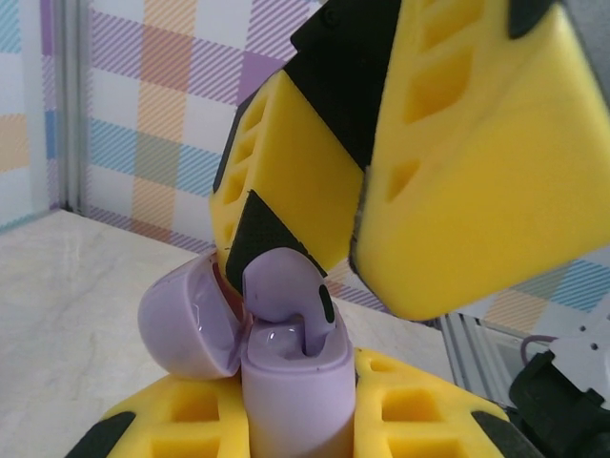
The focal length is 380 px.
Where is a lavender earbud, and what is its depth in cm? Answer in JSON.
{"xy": [284, 286], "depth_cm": 7.2}
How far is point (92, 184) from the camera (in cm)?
73.6
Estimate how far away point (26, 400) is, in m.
0.35
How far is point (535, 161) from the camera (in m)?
0.04
